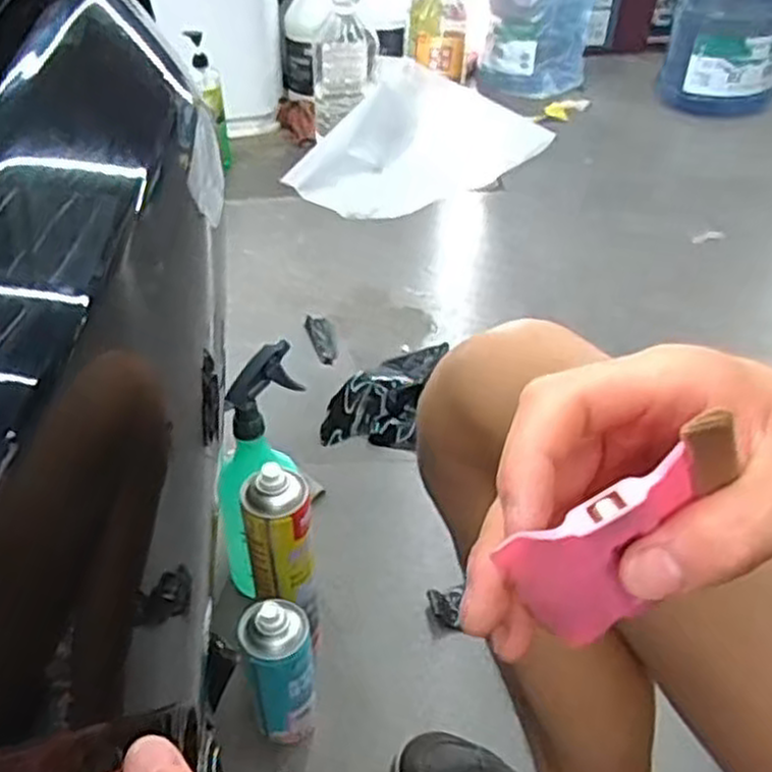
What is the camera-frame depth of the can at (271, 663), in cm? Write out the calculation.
Edge pixels: (263, 600), (299, 742)
Physical span across the line of sight ≈ 14.1 cm
Span in pixels = √((299 - 263)² + (742 - 600)²) = 146 px
Focal length ≈ 800 px
Distance from the camera = focal length × physical span / span in pixels = 800 × 14.1 / 146 = 77.3 cm
